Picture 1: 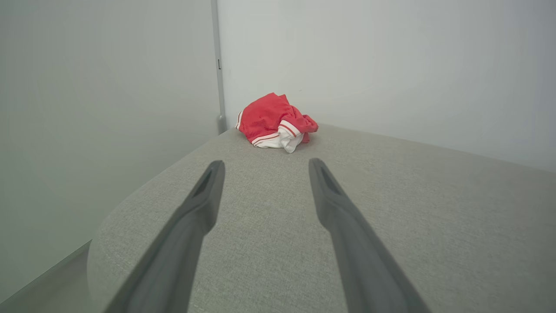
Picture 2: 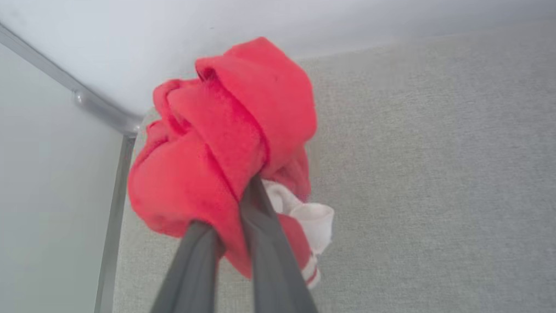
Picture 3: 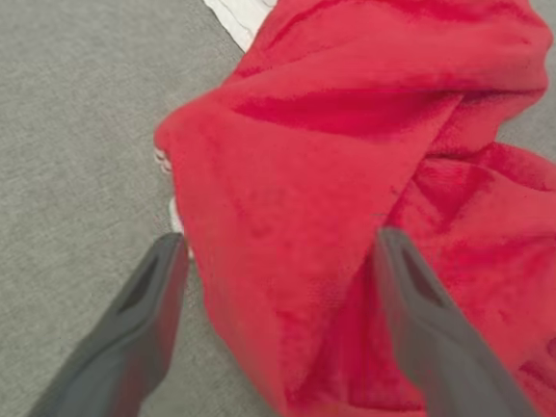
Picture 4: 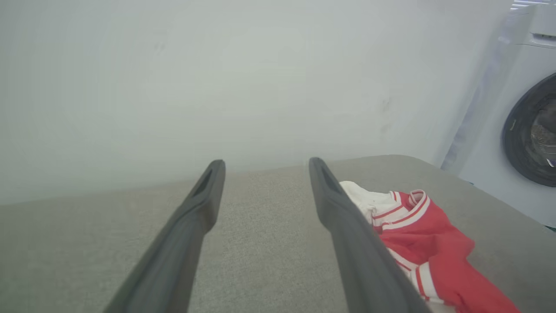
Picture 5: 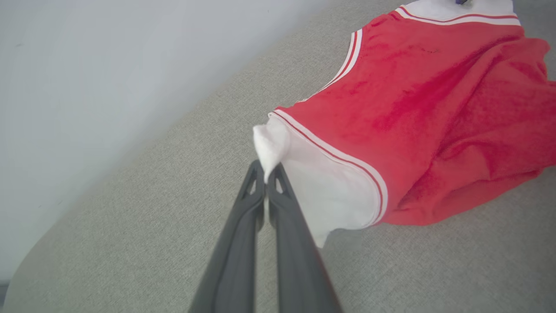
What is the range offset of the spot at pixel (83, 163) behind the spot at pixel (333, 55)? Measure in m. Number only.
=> 0.118
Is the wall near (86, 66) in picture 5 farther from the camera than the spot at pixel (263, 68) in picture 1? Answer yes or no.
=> no
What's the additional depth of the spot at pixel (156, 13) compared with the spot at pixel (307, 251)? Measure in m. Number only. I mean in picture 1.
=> 0.315
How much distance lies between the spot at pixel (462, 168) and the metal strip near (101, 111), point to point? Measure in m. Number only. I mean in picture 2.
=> 0.690
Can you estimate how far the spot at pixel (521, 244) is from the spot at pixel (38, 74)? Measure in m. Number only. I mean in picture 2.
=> 0.717
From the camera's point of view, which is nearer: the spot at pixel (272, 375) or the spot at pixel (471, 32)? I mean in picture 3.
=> spot at pixel (272, 375)
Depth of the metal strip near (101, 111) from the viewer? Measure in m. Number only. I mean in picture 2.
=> 0.599
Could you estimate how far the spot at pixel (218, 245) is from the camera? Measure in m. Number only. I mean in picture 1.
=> 0.248
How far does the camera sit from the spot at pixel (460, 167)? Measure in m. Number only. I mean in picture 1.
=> 0.383
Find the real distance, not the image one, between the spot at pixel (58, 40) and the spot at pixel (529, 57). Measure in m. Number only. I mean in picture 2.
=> 0.703
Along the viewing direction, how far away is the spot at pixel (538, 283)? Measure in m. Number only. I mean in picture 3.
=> 0.148
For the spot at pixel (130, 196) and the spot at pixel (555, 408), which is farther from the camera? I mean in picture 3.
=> spot at pixel (130, 196)
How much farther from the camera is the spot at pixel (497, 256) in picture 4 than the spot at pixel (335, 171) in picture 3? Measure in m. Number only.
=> 0.155
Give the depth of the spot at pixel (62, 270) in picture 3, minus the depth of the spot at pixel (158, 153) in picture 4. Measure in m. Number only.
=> -0.372
